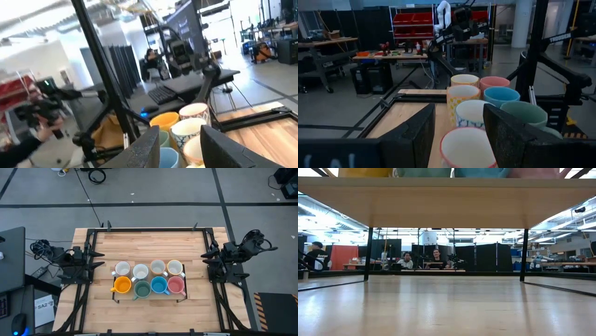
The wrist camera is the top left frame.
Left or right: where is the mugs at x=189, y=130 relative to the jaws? Right
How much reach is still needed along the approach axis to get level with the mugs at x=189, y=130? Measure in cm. 25 centimetres
